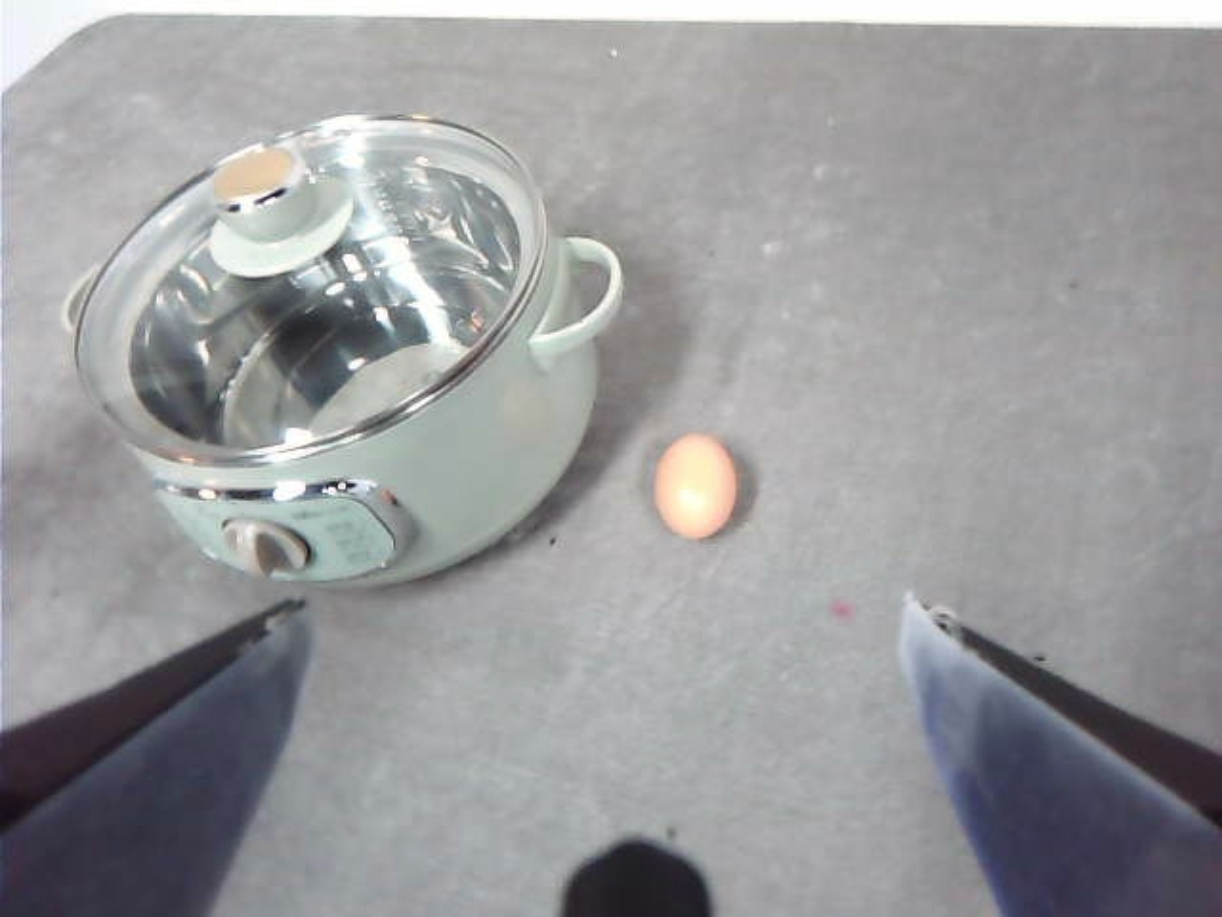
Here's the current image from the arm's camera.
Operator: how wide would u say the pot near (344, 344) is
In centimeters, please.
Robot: 21.7 centimeters
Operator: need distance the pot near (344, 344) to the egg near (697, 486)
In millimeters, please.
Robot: 237 millimeters
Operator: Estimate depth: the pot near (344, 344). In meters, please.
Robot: 0.520 meters
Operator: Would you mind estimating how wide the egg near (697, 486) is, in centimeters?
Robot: 4.4 centimeters
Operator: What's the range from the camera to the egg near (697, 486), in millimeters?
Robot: 435 millimeters
